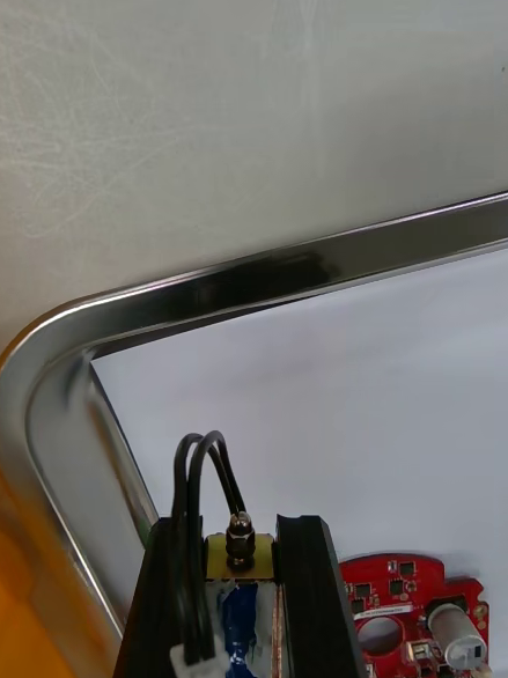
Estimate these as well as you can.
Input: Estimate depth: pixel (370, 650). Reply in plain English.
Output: Pixel (370, 650) lies at roughly 19.3cm from the camera.
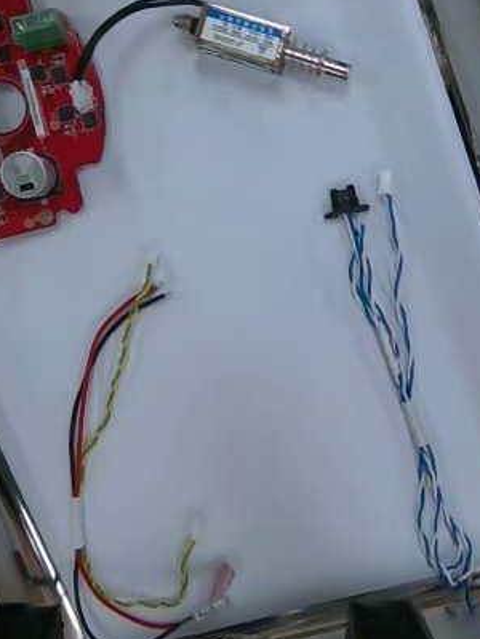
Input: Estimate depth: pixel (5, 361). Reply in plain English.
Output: Pixel (5, 361) lies at roughly 25.3cm from the camera.
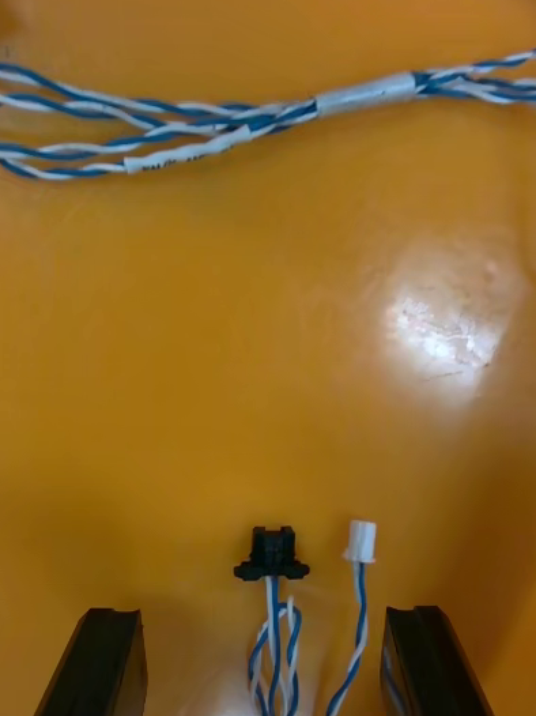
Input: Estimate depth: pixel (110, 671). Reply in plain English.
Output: Pixel (110, 671) lies at roughly 8.3cm from the camera.
